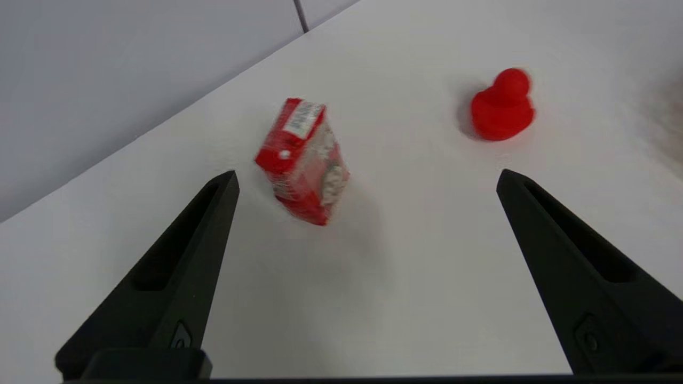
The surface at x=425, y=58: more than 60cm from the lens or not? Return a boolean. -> False
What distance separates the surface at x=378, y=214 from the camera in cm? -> 26.2cm
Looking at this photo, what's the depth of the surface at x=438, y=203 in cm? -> 25.8cm
